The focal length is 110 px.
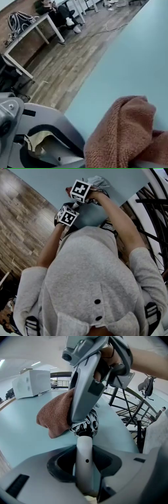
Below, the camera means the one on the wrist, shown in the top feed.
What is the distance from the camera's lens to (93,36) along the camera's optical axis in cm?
231.0

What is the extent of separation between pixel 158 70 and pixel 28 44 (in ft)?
11.559

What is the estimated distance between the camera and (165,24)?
0.268m

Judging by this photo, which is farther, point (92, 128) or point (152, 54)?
point (152, 54)

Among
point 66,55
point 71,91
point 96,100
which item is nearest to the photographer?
point 96,100

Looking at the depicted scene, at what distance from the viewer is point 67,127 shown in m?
0.135

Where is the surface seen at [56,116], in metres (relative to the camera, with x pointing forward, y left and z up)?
(0.133, 0.035, -0.040)

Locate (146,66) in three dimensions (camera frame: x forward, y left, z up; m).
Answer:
(0.201, -0.125, 0.040)

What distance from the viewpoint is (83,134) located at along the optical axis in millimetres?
174

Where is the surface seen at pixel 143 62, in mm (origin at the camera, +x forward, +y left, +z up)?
(211, -124, 51)

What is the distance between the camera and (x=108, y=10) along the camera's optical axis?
10.318ft

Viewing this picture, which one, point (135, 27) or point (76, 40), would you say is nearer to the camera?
point (135, 27)

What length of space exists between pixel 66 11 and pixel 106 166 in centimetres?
314.4

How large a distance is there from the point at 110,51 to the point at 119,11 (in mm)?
3259

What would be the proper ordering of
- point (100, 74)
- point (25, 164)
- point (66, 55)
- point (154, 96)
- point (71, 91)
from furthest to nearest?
point (66, 55) → point (71, 91) → point (100, 74) → point (154, 96) → point (25, 164)

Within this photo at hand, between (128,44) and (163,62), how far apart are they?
11.4cm

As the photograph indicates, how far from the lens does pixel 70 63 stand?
2.036 m

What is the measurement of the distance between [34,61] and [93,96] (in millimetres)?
3198

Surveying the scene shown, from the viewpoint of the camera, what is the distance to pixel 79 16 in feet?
10.534

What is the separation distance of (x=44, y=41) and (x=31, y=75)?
133.3 centimetres

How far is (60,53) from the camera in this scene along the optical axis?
248.6cm

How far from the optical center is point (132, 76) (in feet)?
0.662

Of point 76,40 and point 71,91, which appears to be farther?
point 76,40
